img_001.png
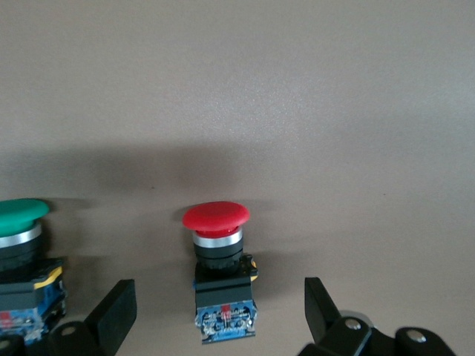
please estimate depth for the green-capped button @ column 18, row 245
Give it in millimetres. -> 155mm
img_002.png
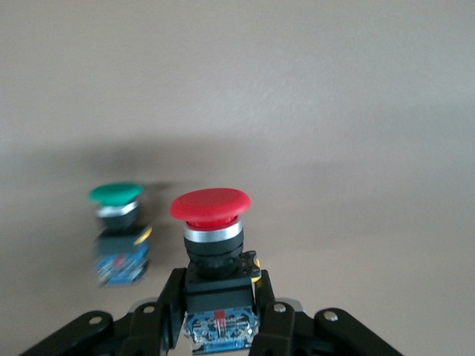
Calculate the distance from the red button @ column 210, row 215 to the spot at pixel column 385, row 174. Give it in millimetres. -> 202mm
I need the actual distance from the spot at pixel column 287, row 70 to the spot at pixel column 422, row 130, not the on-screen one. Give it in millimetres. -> 138mm
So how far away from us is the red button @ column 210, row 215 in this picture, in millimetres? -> 129mm
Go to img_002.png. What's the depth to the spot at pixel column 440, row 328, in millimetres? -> 300mm
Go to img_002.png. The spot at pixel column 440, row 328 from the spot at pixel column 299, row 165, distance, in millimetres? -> 238mm
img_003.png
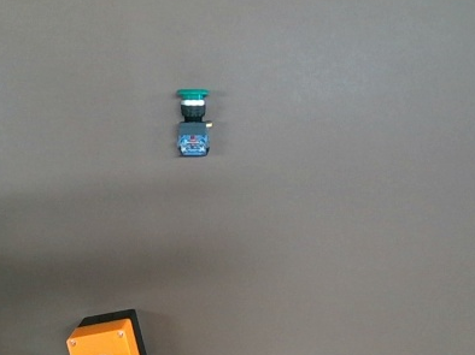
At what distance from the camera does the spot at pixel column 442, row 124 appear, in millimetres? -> 575mm
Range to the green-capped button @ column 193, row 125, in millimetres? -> 554mm
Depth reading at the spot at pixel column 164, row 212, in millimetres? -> 591mm
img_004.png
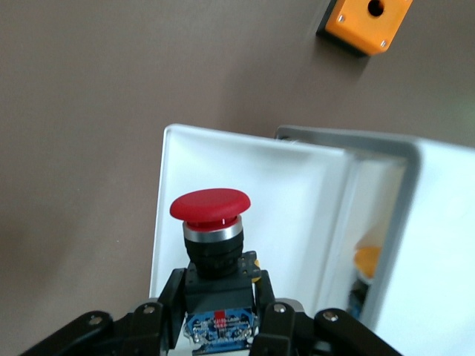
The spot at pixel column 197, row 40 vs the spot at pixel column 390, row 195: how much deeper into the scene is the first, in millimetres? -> 196mm
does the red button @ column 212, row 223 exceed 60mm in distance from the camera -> yes
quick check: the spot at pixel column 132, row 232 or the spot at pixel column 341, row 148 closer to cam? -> the spot at pixel column 341, row 148
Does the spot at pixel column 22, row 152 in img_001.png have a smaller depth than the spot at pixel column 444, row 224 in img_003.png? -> yes
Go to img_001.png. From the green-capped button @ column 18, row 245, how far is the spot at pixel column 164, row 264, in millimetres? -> 80mm
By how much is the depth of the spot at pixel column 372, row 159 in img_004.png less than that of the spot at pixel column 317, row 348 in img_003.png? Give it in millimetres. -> 407mm
